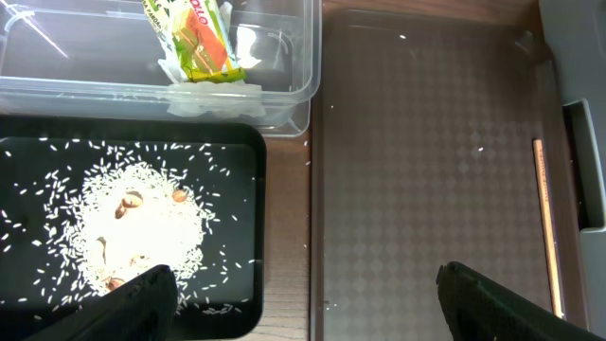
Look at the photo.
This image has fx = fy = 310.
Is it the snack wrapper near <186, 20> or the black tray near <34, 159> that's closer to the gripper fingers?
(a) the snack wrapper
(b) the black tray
a
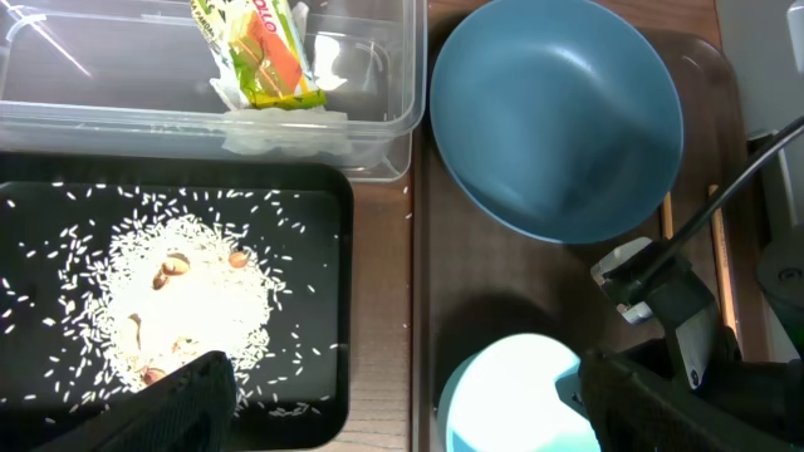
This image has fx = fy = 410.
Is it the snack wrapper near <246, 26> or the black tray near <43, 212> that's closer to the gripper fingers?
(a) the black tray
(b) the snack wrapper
b
